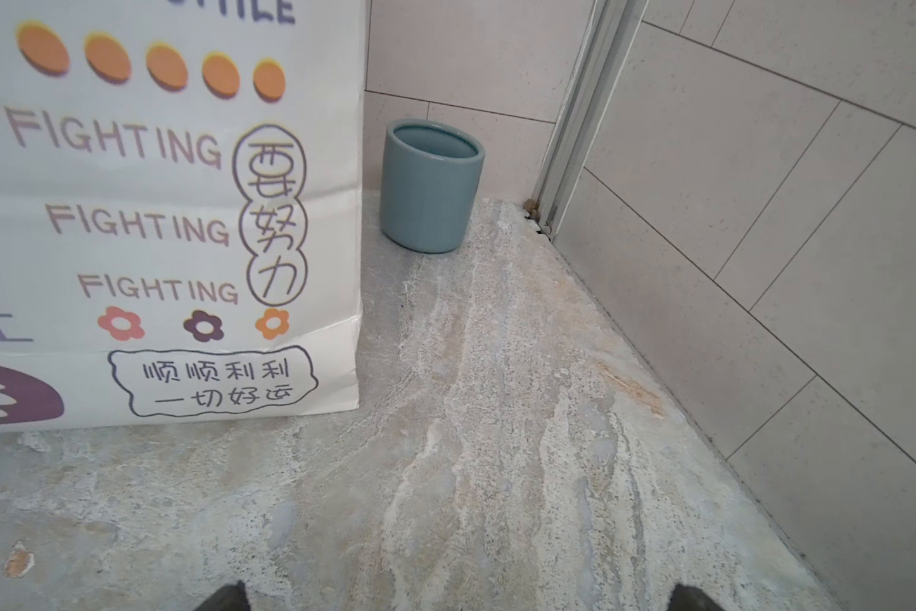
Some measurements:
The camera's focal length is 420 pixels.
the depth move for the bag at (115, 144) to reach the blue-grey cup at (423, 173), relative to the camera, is farther
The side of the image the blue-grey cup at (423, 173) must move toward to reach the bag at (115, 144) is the left.
